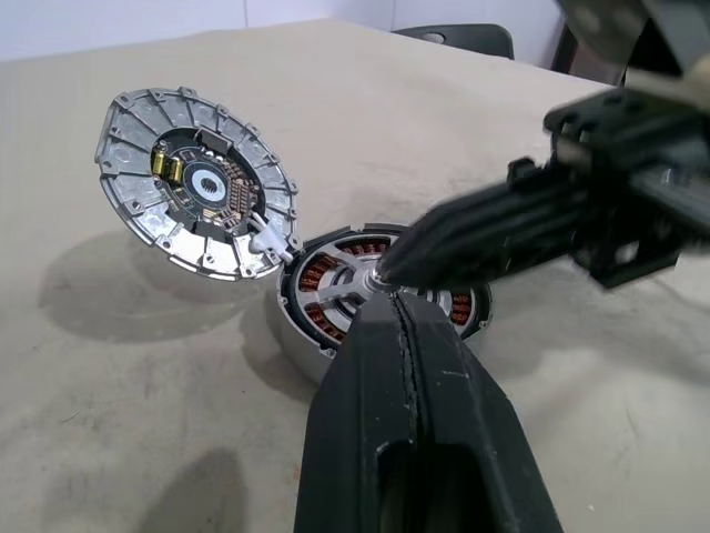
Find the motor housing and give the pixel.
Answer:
[379, 287]

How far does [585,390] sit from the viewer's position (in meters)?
0.175

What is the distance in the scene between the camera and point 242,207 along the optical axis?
195mm

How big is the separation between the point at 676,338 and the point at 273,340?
0.615 feet

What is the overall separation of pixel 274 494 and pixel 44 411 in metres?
0.091

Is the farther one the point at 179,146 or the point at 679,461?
the point at 179,146

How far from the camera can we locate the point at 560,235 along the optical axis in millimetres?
135

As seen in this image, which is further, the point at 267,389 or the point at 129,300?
the point at 129,300

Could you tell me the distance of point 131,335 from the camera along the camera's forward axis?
18.7cm

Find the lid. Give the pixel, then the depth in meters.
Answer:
(194,183), 0.183 meters

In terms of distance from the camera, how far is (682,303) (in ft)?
0.726

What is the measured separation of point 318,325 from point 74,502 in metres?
0.097

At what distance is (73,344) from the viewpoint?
18.1 cm

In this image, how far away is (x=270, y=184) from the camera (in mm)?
210

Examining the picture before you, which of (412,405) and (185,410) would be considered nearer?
(412,405)

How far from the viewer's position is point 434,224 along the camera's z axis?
5.57 inches

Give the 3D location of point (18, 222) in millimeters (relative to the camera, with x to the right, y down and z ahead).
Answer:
(-193, -26, 247)

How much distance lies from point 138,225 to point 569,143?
5.75 inches

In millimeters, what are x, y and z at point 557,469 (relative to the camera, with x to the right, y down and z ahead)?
(70, 69, 148)
